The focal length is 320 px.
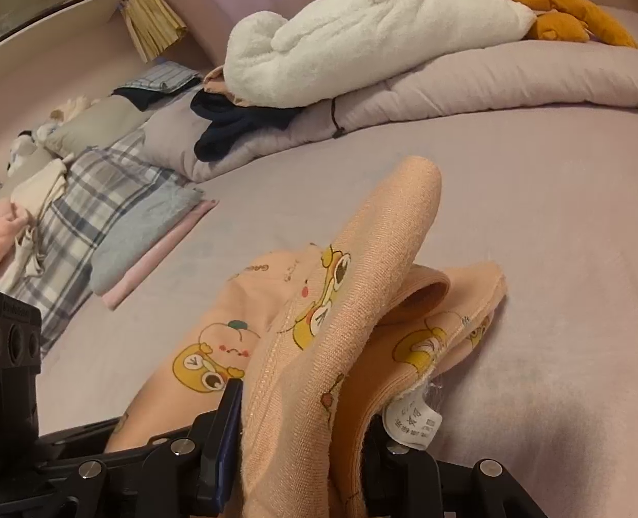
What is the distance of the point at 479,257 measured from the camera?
0.165 meters

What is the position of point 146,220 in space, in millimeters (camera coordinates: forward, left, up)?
(439, 259, 67)

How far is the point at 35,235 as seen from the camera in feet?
1.583

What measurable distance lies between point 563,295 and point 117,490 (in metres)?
0.188

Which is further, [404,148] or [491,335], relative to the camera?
[404,148]

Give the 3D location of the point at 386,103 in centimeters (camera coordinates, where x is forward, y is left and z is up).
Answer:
(42.6, -10.1, 22.9)

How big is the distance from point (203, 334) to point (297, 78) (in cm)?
41.9

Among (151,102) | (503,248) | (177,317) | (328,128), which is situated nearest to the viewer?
(503,248)

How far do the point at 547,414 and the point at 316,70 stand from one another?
475 mm

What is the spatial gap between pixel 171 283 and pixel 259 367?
299 millimetres

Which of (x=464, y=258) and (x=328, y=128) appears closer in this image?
(x=464, y=258)

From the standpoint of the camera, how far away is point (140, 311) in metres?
0.333

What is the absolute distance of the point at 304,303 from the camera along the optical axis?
9.2 centimetres

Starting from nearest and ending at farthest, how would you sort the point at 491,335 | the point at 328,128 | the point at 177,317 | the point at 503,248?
the point at 491,335 → the point at 503,248 → the point at 177,317 → the point at 328,128

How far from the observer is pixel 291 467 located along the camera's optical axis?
59mm

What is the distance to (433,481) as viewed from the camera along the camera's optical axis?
58 millimetres

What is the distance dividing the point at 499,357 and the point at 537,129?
287 mm

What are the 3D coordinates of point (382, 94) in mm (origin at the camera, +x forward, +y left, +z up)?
(431, -97, 248)

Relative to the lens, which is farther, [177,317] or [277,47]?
[277,47]

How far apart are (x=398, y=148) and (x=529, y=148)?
0.487ft

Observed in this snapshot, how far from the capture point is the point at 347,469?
67mm

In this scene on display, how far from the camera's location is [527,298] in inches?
5.17

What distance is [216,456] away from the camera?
0.065m
